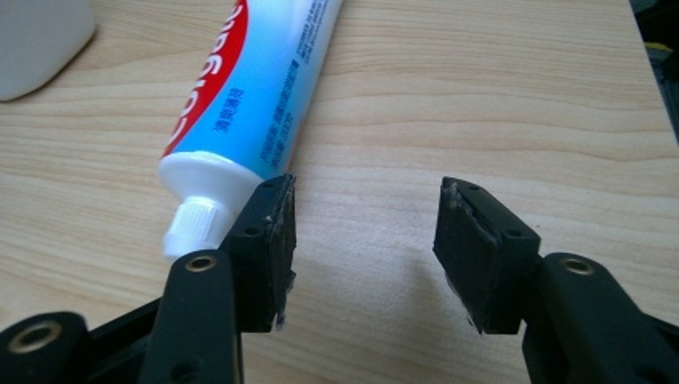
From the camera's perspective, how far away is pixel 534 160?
0.139 m

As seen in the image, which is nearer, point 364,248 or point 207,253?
point 207,253

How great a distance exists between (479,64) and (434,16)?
41mm

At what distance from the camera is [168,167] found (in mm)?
99

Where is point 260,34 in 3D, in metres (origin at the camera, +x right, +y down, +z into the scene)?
(-0.028, -0.057, 0.125)

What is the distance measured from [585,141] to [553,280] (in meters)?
0.110

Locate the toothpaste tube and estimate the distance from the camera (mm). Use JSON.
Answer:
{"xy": [249, 96], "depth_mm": 110}

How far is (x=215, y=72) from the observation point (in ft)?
0.375

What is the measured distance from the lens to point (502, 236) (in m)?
0.068

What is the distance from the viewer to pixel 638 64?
0.540ft

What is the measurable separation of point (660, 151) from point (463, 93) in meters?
0.081

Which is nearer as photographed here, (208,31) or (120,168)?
(120,168)

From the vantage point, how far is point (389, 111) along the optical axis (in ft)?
0.502

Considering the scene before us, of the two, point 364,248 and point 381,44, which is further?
point 381,44

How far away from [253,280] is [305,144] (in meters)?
0.084

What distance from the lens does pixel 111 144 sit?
5.78 inches

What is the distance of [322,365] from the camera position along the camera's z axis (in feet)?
0.342

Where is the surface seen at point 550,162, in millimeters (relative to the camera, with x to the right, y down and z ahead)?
(84, -12, 138)
